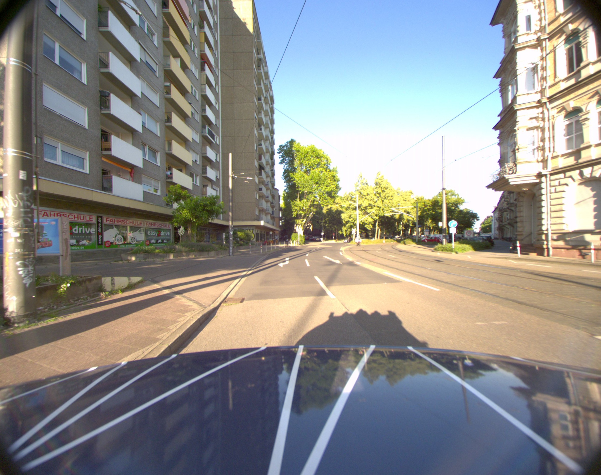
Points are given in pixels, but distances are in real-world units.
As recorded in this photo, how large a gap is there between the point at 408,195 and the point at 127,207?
77.8 metres

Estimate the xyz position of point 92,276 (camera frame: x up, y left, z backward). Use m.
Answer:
(-1.46, 8.24, -8.33)

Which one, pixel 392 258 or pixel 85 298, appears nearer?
pixel 85 298

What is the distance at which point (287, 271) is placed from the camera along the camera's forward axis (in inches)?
416

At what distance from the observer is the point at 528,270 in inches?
321

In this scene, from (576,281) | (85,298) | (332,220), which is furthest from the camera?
(332,220)

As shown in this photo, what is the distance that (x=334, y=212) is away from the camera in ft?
230

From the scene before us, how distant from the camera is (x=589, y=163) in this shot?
10.7 meters

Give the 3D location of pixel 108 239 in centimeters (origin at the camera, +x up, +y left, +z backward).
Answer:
(3, 1330, -1455)

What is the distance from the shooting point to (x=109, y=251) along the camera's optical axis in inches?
575

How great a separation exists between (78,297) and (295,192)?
59.8 meters

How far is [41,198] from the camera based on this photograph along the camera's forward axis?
34.9 ft

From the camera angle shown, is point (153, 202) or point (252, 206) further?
point (252, 206)

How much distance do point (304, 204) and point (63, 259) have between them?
1769 inches

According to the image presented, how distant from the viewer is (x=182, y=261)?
1379cm

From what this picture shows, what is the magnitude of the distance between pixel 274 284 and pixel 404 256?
32.1 ft

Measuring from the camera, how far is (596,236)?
10581 mm

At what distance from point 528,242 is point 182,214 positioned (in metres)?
25.0

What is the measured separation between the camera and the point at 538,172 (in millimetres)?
12569

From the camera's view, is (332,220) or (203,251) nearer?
(203,251)

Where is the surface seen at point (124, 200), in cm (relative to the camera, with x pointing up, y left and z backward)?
(264, 1187, -1418)

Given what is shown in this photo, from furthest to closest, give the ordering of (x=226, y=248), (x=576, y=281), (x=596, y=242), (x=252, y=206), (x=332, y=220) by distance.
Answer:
(x=332, y=220) > (x=252, y=206) > (x=226, y=248) > (x=596, y=242) > (x=576, y=281)

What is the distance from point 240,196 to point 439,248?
28635 mm
